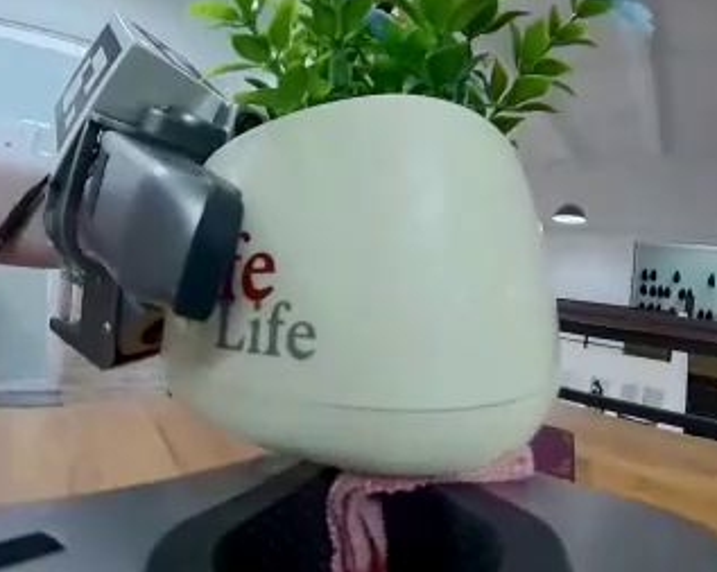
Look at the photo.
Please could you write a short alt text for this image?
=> A pale potted plant with printed lettering beside a grey mechanical device in a bright room.
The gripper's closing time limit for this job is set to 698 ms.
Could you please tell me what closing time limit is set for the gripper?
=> 698 ms
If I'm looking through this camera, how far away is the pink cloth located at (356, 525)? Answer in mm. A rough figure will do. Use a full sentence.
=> Seen from the camera, the pink cloth located at (356, 525) lies at a depth of 88 millimetres.
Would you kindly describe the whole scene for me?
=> A rounded, pale pot with lettering on its side and green leaves on top fills the middle of the view, with a pink cloth beneath it. A grey mechanical device is at the left, close to the pot. Behind them is a bright indoor space with wooden surfaces, a dark railing and a hanging lamp.
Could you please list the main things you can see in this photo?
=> There is a pot with green leafy plants, a folded cloth, a grey mechanical device, a wooden surface and a hanging lamp.
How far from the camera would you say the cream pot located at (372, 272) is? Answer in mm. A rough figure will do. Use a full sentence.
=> Relative to the camera, the cream pot located at (372, 272) sits at a depth of 61 millimetres.
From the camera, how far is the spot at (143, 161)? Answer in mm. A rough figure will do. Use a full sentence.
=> The spot at (143, 161) appears at a camera distance of 71 millimetres.
